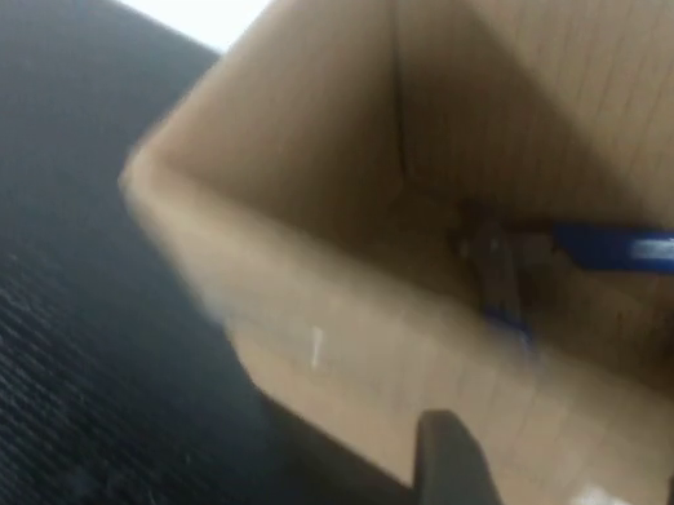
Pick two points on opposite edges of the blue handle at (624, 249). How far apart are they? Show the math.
Real size ≈ 1.4 cm
Edges: (623, 270), (626, 228)
Apparent size = sqrt((626 - 623)^2 + (270 - 228)^2) = 42 px
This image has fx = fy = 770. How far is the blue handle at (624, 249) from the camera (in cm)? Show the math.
Depth = focal length * real size / apparent size = 770 * 1.4 / 42 = 25.7 cm
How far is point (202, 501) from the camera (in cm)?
26.9
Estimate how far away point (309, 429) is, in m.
0.277
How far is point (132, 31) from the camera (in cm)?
38.1
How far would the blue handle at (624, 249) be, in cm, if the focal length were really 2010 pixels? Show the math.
Depth = focal length * real size / apparent size = 2010 * 1.4 / 42 = 67.0 cm
